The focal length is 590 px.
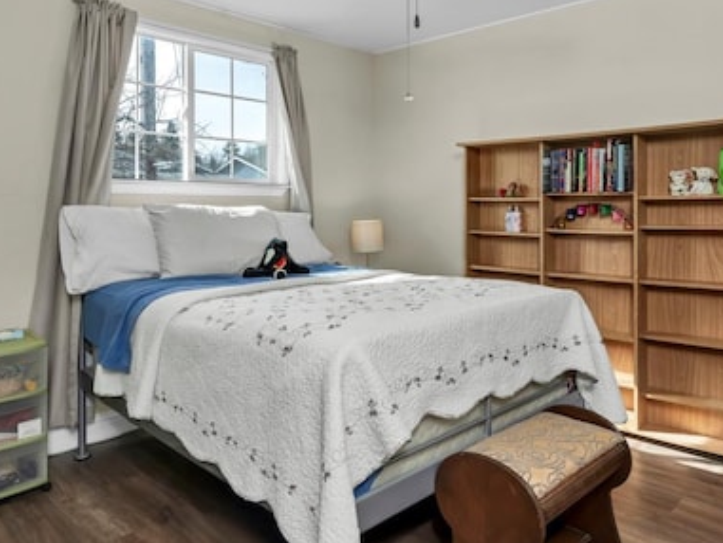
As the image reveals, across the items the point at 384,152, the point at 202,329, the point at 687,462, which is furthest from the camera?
the point at 384,152

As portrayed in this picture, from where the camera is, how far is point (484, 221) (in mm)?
3988

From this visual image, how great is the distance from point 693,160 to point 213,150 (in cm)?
293

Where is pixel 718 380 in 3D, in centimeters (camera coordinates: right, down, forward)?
(188, 58, 291)

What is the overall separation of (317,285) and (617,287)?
1777 mm

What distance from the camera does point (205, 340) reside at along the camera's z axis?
7.10 ft

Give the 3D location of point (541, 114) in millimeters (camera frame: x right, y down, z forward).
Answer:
(1169, -1013, 3600)

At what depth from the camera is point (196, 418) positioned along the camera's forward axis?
220 cm

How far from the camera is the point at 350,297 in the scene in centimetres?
244

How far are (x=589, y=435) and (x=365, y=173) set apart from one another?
10.5 feet

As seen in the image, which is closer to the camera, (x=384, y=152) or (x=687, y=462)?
(x=687, y=462)

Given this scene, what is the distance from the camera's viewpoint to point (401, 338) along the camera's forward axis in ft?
6.08

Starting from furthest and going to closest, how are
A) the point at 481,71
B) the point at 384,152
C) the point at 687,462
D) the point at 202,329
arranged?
the point at 384,152 > the point at 481,71 > the point at 687,462 > the point at 202,329

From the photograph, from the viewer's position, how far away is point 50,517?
2651 millimetres

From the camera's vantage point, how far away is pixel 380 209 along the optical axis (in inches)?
187

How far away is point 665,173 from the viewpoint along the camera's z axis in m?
3.03

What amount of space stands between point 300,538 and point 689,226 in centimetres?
235

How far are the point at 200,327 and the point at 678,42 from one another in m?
2.80

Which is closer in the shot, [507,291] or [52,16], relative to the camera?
[507,291]

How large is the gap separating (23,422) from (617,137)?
3212 millimetres

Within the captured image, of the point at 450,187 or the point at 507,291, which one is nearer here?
the point at 507,291

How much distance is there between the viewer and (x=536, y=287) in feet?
8.48

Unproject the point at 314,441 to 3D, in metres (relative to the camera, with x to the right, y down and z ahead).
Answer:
(-0.12, 0.47, 1.71)
